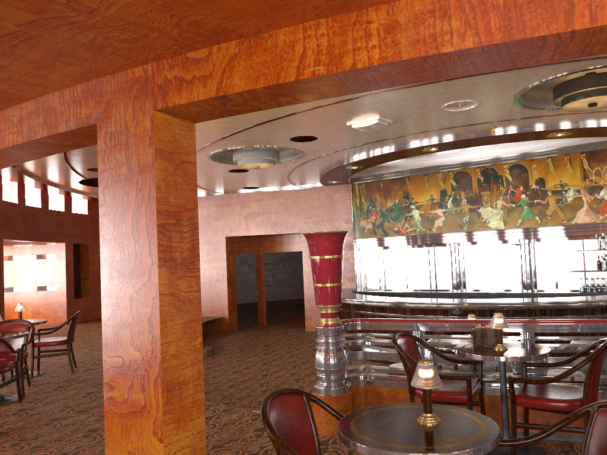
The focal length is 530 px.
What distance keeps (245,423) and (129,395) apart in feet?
8.48

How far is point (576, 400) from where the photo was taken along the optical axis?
3315 millimetres

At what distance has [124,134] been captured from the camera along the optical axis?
2.24m

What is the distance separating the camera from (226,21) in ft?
5.98

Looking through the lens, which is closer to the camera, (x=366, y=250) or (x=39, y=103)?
(x=39, y=103)

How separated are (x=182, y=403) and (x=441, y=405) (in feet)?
3.79

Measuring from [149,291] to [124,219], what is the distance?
333mm

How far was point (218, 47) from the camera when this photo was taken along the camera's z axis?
202 centimetres

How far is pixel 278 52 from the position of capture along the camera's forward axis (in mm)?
1905

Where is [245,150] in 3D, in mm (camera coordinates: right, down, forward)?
(-959, -1395, 8720)

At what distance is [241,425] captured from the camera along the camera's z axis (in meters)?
4.54

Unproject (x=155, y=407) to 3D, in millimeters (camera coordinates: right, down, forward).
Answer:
(-601, 701, 2126)

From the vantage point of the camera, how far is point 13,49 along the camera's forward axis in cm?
198

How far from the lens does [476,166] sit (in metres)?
10.8

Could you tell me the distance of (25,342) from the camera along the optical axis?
635 cm

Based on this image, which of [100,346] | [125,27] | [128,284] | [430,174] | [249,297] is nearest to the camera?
[125,27]

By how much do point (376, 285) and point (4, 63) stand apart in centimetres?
1093

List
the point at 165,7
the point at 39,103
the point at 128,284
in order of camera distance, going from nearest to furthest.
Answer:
1. the point at 165,7
2. the point at 128,284
3. the point at 39,103

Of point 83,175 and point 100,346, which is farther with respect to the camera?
point 83,175

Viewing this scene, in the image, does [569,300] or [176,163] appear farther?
[569,300]

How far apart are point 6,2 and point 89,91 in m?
0.73

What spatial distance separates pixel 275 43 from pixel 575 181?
9376 mm

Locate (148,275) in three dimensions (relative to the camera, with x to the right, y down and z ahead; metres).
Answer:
(-0.64, 0.17, 2.16)
